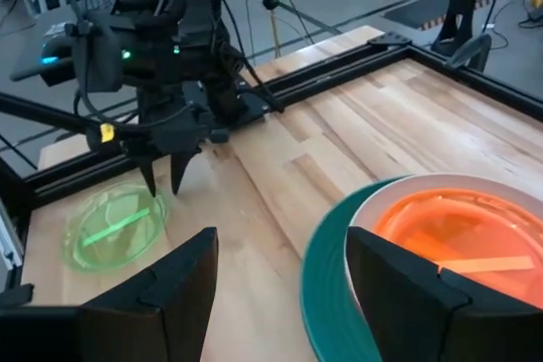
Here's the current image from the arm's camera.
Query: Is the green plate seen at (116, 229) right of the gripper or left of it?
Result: left
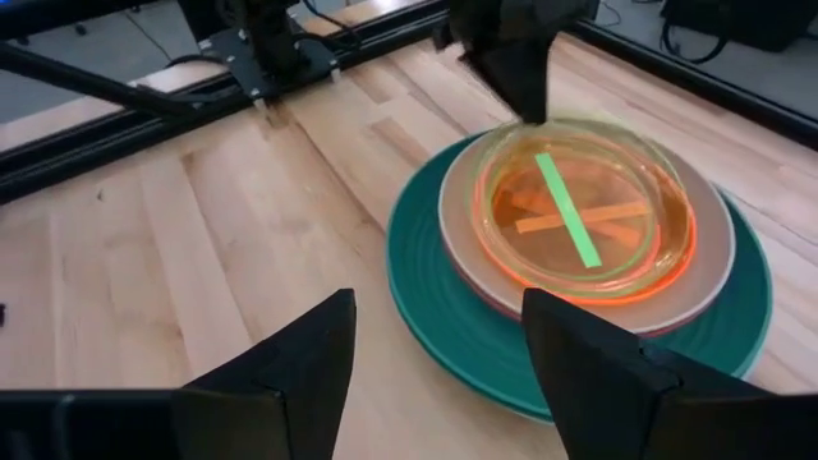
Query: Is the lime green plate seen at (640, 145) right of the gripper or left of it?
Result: right
